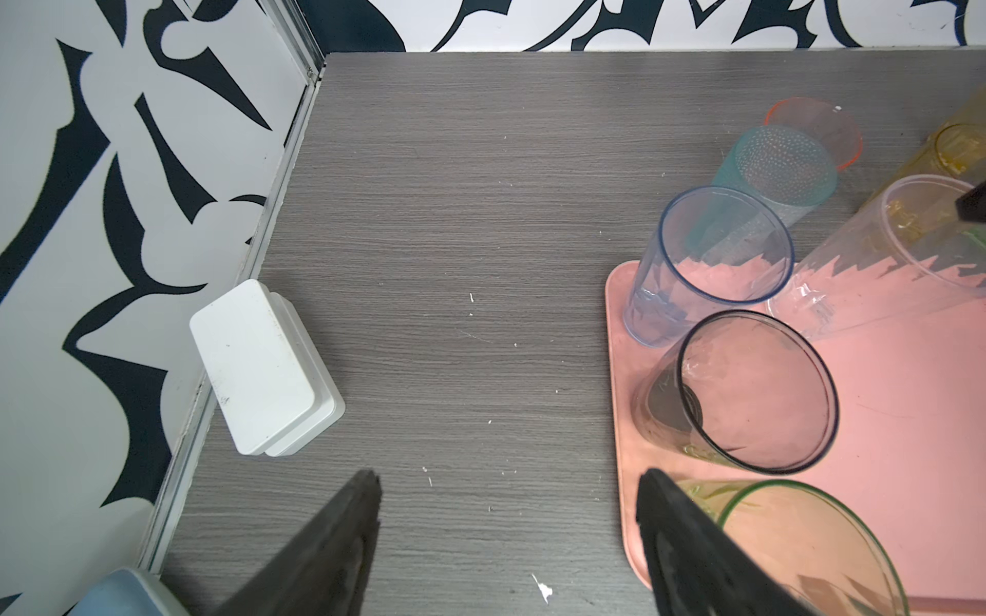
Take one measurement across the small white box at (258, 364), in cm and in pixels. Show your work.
Real size ≈ 14.9 cm
Edge pixels: (223, 295), (301, 446)
Size in the image = sqrt((301 - 223)^2 + (446 - 295)^2) = 170 px
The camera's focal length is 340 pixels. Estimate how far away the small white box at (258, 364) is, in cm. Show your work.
Distance from the camera = focal length * real size / size in the image = 340 * 14.9 / 170 = 29.8 cm
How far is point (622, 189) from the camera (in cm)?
41.6
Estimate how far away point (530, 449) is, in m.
0.313
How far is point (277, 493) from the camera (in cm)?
30.8
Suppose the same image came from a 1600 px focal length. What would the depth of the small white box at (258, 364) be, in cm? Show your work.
Distance from the camera = focal length * real size / size in the image = 1600 * 14.9 / 170 = 140.2 cm
